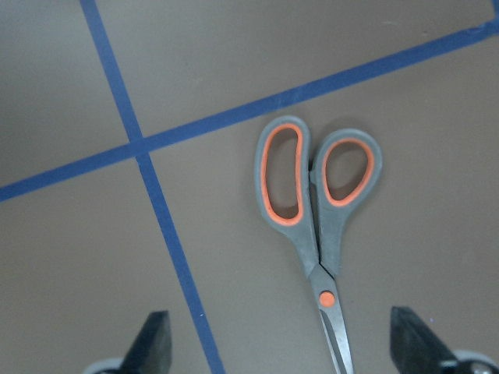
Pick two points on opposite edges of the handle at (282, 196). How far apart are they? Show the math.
Real size ≈ 3.4 cm
Opposite edges: (256, 199), (309, 195)
Size in the image = √((309 − 256)² + (199 − 195)²) = 53 px
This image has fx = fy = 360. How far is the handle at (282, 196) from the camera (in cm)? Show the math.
Distance = focal length × real size / size in the image = 360 × 3.4 / 53 = 23.1 cm
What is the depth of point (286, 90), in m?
0.23
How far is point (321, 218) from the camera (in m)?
0.23
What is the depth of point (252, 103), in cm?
23.2
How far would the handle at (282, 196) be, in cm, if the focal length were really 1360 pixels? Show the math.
Distance = focal length × real size / size in the image = 1360 × 3.4 / 53 = 87.2 cm
